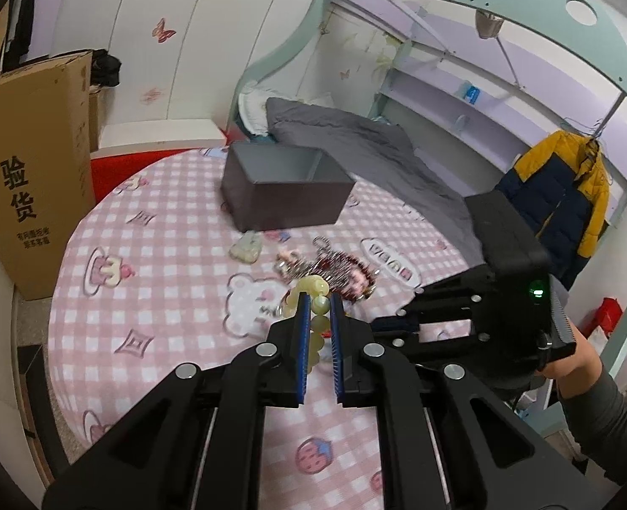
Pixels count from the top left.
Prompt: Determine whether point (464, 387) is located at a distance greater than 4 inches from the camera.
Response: no

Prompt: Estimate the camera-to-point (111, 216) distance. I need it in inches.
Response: 8.6

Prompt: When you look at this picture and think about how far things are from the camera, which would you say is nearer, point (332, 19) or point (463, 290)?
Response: point (463, 290)

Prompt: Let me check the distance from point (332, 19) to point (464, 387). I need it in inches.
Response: 69.7

